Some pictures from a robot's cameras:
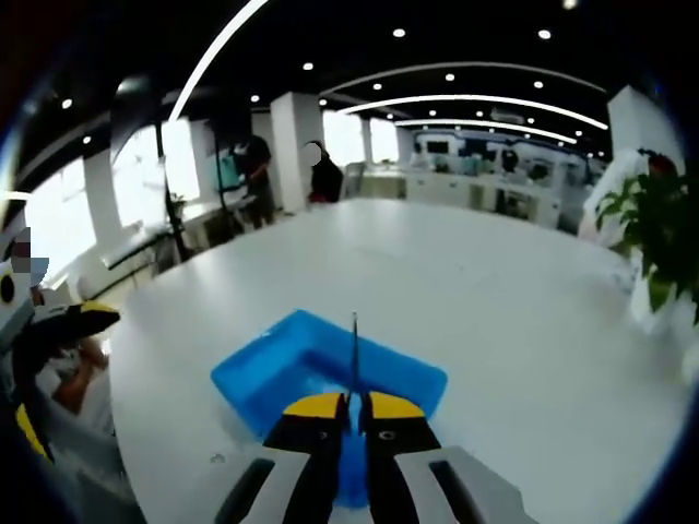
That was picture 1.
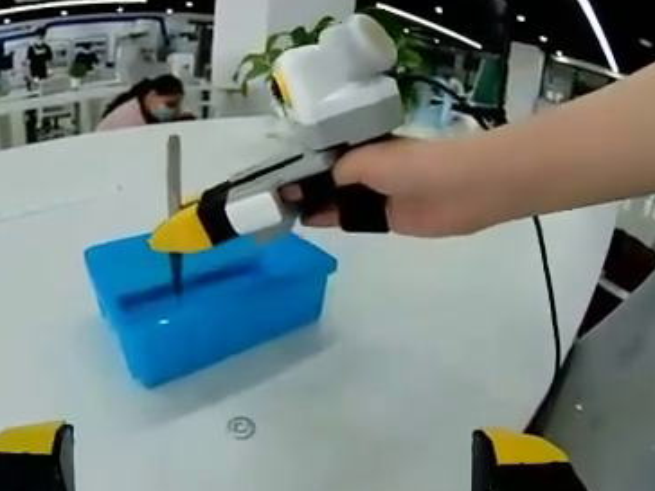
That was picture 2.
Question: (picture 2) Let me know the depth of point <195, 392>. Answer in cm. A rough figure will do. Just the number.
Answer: 22

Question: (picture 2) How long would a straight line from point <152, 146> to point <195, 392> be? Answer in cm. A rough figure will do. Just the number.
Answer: 72

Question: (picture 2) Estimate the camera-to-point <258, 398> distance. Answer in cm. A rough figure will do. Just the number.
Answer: 23

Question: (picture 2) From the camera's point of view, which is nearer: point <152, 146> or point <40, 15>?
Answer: point <152, 146>

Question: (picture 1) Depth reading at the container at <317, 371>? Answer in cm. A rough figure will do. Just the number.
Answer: 23

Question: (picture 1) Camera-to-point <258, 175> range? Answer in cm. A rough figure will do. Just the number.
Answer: 212

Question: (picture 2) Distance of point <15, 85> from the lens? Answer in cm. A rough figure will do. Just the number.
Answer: 329

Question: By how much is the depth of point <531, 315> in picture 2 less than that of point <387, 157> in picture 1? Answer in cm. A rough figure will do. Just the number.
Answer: 473

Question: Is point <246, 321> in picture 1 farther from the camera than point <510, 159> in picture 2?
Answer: yes

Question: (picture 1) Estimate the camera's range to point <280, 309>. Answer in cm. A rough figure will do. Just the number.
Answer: 35

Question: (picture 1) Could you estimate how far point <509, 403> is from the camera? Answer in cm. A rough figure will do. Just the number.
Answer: 17

